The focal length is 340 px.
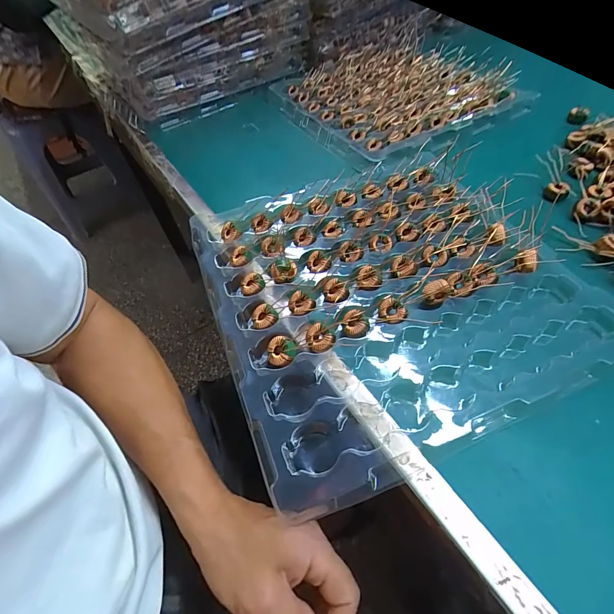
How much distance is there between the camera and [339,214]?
0.348 m

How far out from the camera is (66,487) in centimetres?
21.7

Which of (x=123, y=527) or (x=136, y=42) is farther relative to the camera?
(x=136, y=42)

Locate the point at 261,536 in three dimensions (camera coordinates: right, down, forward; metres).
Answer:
(-0.031, 0.159, 0.236)

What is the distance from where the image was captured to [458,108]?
47.1cm

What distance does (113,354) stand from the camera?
1.035 ft

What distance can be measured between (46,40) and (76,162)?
1.806ft

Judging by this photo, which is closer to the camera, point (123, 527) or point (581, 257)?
point (123, 527)

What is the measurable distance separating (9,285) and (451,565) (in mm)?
899

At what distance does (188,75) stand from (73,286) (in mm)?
423

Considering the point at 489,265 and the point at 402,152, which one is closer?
the point at 489,265

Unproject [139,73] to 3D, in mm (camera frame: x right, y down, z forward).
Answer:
(-233, -325, 476)

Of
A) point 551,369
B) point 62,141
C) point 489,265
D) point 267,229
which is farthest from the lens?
point 62,141

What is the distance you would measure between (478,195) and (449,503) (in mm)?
277

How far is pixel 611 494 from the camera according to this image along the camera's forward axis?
0.205 metres

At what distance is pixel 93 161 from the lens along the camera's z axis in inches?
55.56

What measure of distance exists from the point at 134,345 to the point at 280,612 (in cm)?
24.2

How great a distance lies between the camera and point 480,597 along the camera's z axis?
2.229 feet

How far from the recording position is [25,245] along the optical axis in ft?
0.795

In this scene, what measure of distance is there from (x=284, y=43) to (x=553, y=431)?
2.289ft

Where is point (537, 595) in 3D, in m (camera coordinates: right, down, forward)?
(0.118, 0.147, 0.173)

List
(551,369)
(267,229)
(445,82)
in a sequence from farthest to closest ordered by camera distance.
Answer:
(445,82)
(267,229)
(551,369)

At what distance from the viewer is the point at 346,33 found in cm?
63.7
